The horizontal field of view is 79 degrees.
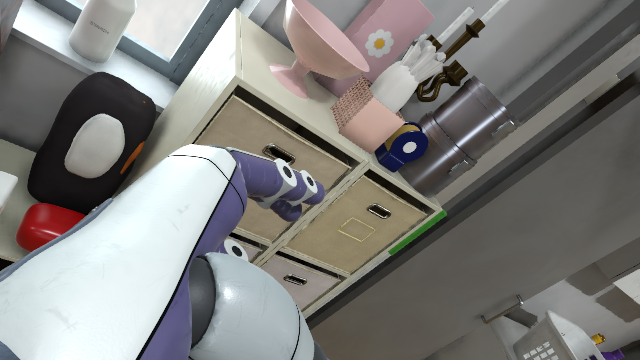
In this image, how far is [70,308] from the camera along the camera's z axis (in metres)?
0.07

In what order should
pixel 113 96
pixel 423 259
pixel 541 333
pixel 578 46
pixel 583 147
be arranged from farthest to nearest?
pixel 541 333 → pixel 423 259 → pixel 583 147 → pixel 578 46 → pixel 113 96

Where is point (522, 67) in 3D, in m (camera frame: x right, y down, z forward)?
(0.628, -0.349, 1.207)

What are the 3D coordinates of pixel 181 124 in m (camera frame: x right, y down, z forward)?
(-0.298, -0.119, 0.836)

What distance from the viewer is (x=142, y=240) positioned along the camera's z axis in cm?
8.6

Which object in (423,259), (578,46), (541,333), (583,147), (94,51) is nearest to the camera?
(94,51)

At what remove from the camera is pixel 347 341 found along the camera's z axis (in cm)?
187.3

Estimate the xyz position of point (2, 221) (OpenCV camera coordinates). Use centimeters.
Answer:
(-75.1, 9.8, 92.0)

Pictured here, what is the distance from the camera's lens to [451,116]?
91.0 cm

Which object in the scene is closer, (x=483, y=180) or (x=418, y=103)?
(x=418, y=103)

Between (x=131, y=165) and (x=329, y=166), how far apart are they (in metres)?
0.53

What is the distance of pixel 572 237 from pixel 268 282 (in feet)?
5.87

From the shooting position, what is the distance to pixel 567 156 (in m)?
1.25

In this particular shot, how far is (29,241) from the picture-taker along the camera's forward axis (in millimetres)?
878

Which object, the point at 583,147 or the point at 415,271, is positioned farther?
the point at 415,271

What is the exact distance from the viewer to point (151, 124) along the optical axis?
95.1cm

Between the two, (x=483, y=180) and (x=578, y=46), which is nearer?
(x=578, y=46)

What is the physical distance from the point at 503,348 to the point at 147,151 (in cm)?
201.6

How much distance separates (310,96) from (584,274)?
2.14 m

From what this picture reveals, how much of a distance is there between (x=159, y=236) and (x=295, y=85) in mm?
766

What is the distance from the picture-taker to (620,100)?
1165 millimetres

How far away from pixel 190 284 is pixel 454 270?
1.65m

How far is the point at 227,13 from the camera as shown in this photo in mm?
1103
